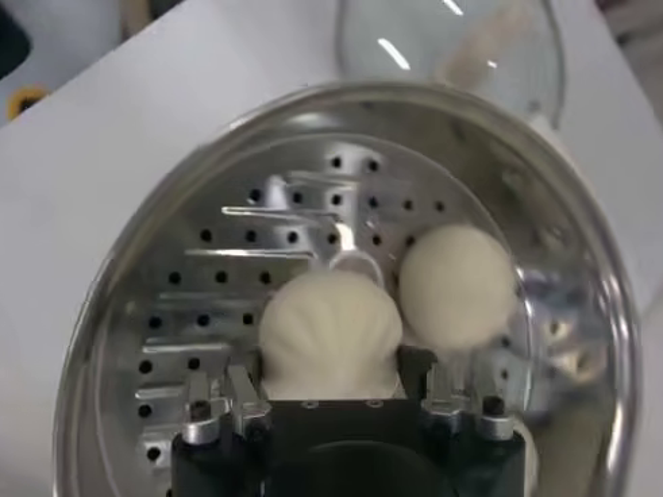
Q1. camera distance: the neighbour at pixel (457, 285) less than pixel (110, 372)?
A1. nope

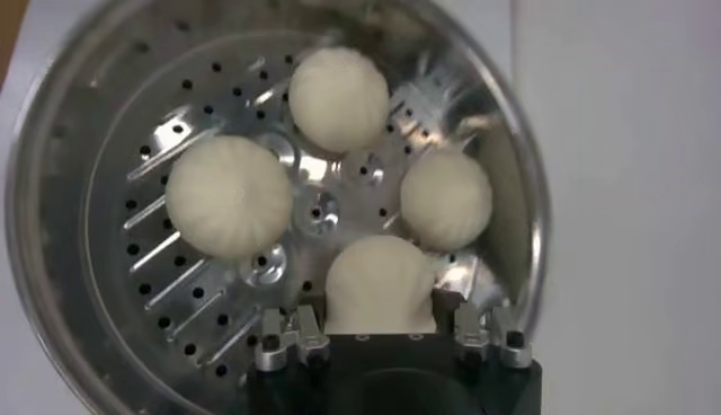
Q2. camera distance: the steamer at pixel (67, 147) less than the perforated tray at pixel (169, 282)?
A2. yep

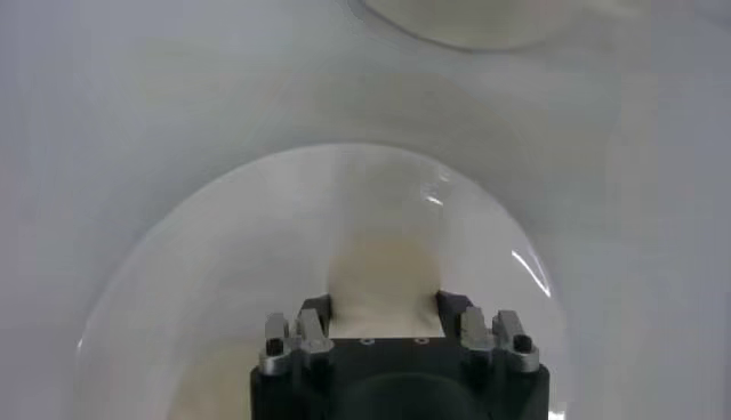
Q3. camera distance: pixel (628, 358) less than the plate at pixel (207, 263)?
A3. nope

